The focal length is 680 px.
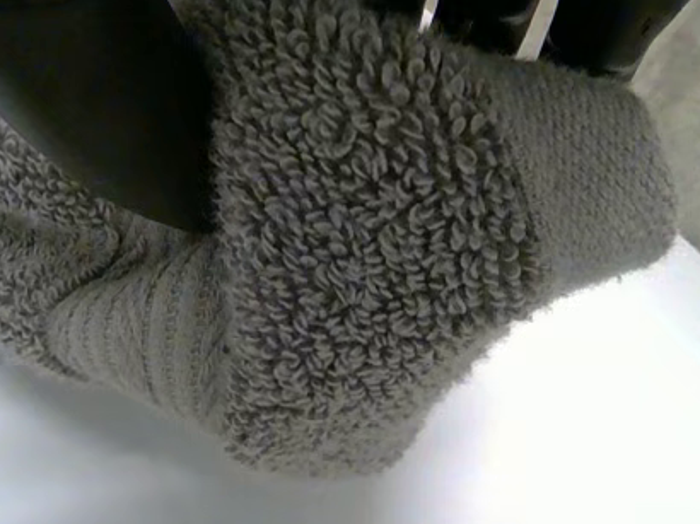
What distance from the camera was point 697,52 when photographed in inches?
22.68

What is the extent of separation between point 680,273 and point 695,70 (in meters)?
0.176

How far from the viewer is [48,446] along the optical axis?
8.90 inches

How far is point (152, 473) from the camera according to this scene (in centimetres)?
23.7

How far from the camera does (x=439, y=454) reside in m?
0.302

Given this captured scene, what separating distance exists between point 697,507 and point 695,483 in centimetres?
1.5

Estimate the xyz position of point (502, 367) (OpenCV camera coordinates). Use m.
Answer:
(0.080, 0.056, 0.359)

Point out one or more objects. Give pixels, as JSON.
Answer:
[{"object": "towel", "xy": [359, 214]}]

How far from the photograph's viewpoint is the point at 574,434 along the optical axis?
13.73 inches

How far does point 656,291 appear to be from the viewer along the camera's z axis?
496 millimetres

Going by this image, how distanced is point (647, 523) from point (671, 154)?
36.7 cm

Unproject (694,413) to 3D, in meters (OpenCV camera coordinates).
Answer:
(0.203, 0.090, 0.409)

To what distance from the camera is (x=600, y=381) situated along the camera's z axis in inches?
15.29

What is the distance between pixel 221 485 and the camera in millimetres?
247

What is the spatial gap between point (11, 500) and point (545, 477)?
23.2 centimetres
